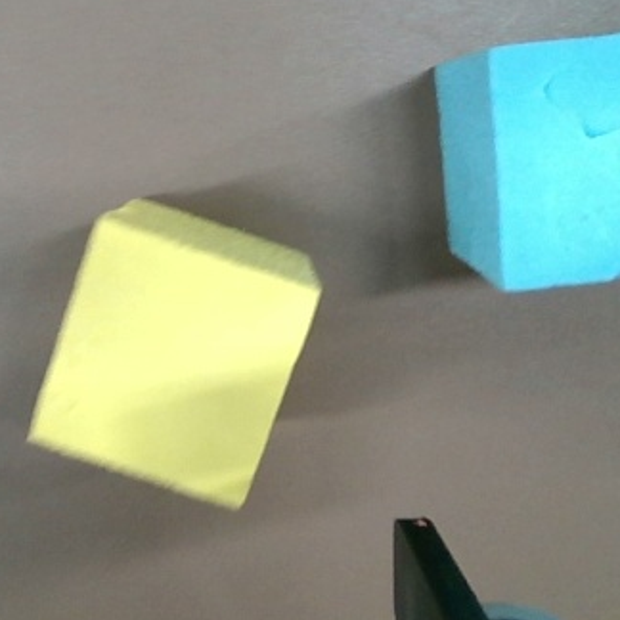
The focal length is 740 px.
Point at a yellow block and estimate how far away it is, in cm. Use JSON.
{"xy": [190, 310], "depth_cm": 18.7}
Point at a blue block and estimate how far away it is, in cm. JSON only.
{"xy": [601, 157], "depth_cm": 17.5}
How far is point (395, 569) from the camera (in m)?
0.148
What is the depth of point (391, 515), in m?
0.256
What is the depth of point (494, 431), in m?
0.248
